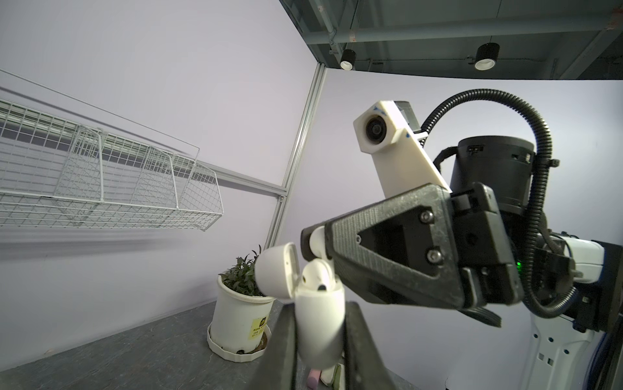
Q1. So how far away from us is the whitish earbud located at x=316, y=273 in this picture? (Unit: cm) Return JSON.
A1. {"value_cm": 8.6}

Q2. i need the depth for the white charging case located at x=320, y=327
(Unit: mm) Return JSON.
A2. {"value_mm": 79}

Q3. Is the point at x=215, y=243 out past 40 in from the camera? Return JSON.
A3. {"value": false}

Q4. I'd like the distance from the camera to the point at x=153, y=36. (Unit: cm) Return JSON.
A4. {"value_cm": 42.9}

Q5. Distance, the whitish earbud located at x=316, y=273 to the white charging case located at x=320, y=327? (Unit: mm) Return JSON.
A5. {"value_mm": 18}

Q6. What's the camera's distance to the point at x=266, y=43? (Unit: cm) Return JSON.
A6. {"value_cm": 68.8}

